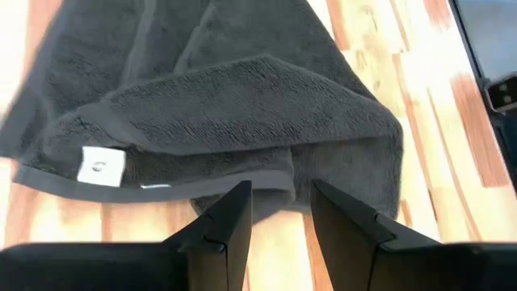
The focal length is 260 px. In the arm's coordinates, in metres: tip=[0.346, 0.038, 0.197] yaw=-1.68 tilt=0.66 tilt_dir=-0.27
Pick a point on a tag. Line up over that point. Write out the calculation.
Tag: at (102, 165)
Spot straight below the gripper: (248, 217)
Offset right in the picture ≈ -0.163 m
Offset up in the picture ≈ 0.054 m
Picture right, in the arm's axes = (cos(yaw), sin(yaw)) = (cos(-1.68), sin(-1.68)) = (-0.109, -0.994)
Picture up, in the arm's axes = (-sin(yaw), cos(yaw)) = (0.994, -0.109)
Move = offset right × picture right + offset up × picture up = -0.163 × (-0.109, -0.994) + 0.054 × (0.994, -0.109) = (0.071, 0.156) m
Goal = tip + move = (0.346, 0.038) + (0.071, 0.156) = (0.417, 0.194) m
Length of the move = √(0.071² + 0.156²) = 0.171 m
Lined up before moving (within 0.02 m)? 0.171 ≥ 0.02, so no
